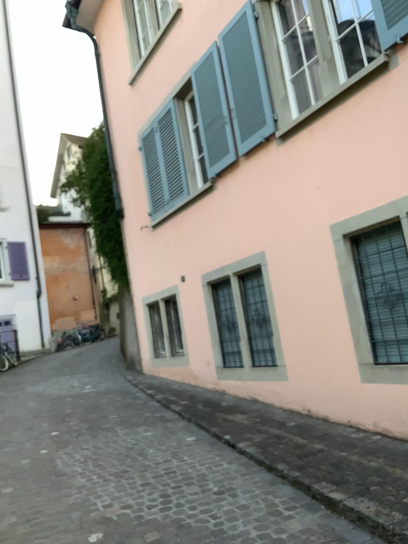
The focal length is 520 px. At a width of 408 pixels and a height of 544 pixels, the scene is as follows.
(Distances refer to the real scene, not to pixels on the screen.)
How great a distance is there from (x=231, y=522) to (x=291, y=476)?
0.68 m

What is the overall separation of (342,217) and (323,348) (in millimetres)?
1283

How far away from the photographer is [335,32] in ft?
14.6

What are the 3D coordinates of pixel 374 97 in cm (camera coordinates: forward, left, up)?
(410, -135, 139)

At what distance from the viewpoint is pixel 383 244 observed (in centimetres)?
430

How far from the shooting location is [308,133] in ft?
15.9

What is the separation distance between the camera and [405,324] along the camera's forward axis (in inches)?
162

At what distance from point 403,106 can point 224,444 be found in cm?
321

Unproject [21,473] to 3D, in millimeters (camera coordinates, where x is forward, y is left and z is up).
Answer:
(4431, 1535, -1697)

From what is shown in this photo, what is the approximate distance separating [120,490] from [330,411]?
2.10 m

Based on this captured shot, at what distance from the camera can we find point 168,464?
14.3 ft

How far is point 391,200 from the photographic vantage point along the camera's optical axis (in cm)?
405

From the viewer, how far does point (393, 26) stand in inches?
150

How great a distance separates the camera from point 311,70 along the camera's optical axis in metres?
4.79

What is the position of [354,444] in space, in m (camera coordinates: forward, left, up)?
(4.08, -1.17, -1.34)

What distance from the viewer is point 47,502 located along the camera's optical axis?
3805 millimetres

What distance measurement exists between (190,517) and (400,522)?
1.28m
